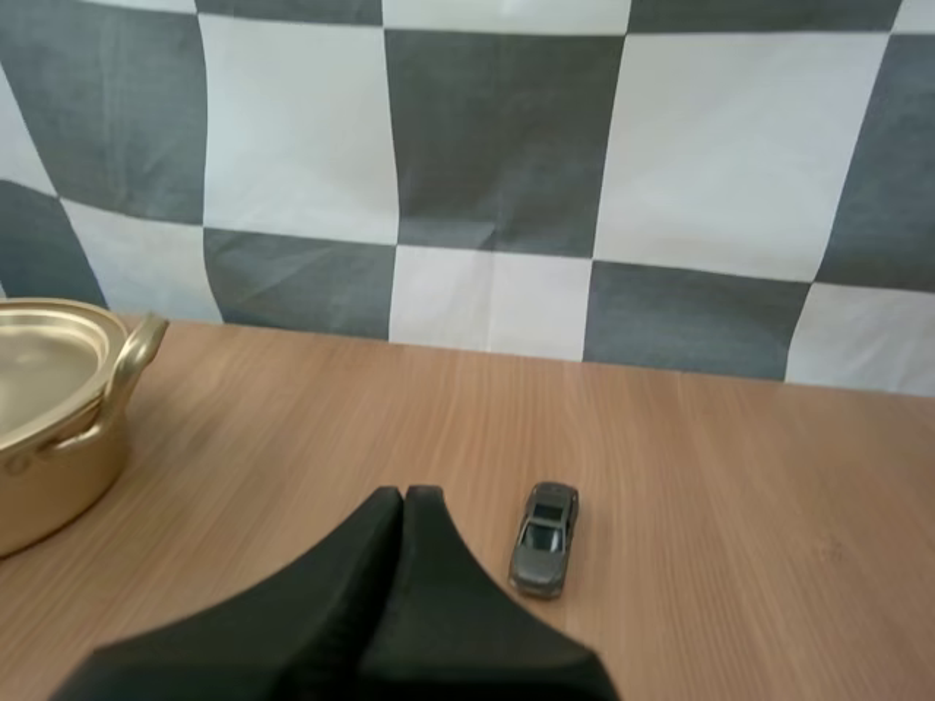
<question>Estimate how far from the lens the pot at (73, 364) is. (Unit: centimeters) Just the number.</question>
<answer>29.9</answer>
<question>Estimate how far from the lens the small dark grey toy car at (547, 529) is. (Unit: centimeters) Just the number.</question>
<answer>27.2</answer>
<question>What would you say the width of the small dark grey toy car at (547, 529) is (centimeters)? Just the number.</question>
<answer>2.5</answer>
